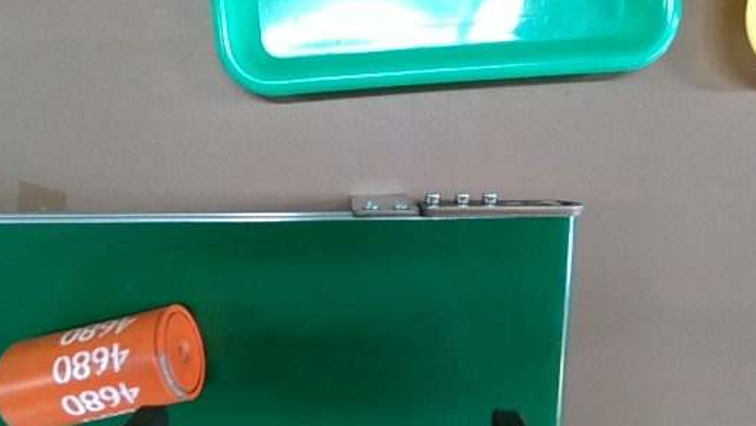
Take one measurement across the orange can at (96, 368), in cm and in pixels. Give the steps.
True size: about 4.4 cm
Edge pixels: (87, 326), (108, 416)
Size in pixels = sqrt((108 - 87)^2 + (416 - 326)^2) = 92 px
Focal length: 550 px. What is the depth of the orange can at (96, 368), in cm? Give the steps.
Depth = focal length * true size / size in pixels = 550 * 4.4 / 92 = 26.3 cm
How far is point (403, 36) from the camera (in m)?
0.318
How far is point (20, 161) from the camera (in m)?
0.329
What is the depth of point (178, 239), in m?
0.267
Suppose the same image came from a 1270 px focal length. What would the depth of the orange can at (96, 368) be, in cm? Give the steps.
Depth = focal length * true size / size in pixels = 1270 * 4.4 / 92 = 60.7 cm
